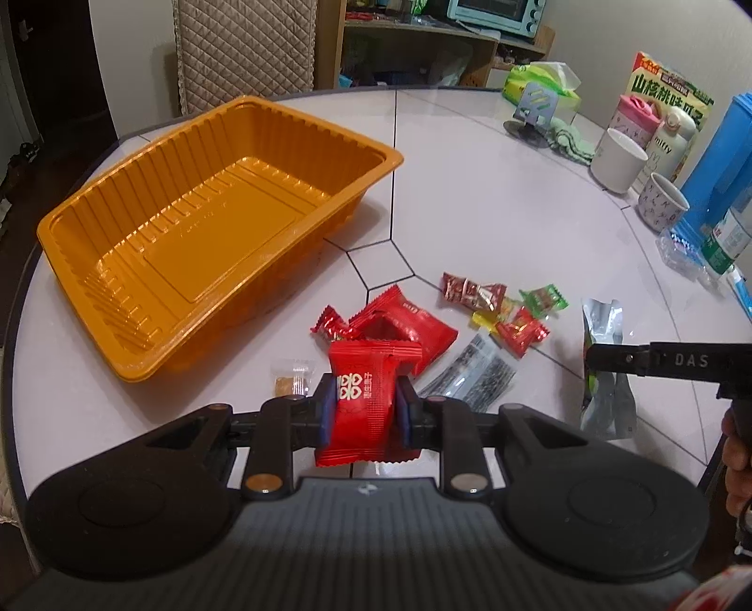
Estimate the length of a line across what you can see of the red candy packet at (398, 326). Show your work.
True span ~ 6.2 cm
Opposite edges: (369, 304), (437, 356)
Apparent span = sqrt((437 - 369)**2 + (356 - 304)**2) = 86 px
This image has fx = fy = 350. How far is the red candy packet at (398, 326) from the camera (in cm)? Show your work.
Depth = focal length * true span / apparent span = 350 * 6.2 / 86 = 25.2 cm
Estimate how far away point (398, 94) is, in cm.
53.9
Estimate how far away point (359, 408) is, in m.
0.136
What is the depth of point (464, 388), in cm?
21.9
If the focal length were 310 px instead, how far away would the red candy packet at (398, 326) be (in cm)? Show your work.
Depth = focal length * true span / apparent span = 310 * 6.2 / 86 = 22.3 cm
